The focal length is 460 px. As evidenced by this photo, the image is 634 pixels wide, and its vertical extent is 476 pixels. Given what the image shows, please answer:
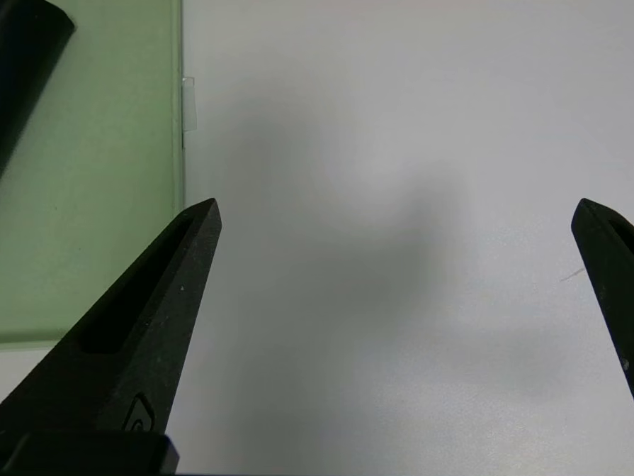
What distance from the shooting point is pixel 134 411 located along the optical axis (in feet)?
0.23

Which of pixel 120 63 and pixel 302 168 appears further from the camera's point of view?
pixel 120 63

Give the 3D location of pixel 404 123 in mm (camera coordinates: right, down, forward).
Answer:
(47, -61, 241)

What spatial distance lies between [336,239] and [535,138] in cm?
11.6

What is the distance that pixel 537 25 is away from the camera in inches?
9.35

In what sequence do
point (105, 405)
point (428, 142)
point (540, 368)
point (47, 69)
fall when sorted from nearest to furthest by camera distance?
point (105, 405) < point (540, 368) < point (428, 142) < point (47, 69)

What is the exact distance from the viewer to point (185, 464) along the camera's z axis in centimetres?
23.5

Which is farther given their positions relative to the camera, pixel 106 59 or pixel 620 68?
pixel 106 59

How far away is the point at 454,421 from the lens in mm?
218

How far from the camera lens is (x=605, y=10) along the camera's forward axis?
233 millimetres

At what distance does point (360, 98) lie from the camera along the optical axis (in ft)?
0.81

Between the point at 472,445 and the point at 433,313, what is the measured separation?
0.07 m

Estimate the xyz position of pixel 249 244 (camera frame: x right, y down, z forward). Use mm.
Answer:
(-35, 3, 245)

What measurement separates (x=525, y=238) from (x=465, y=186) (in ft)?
0.13

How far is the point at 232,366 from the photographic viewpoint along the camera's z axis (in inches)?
9.38

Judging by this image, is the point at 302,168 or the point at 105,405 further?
the point at 302,168

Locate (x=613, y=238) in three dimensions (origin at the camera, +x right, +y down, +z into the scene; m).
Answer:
(0.061, 0.000, 0.089)

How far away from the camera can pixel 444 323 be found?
0.23 metres

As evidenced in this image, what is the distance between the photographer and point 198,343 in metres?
0.24

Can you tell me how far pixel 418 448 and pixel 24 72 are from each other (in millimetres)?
276

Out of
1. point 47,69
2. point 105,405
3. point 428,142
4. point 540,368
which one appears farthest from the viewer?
point 47,69

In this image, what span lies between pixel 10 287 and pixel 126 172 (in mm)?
87

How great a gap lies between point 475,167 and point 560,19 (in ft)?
0.31
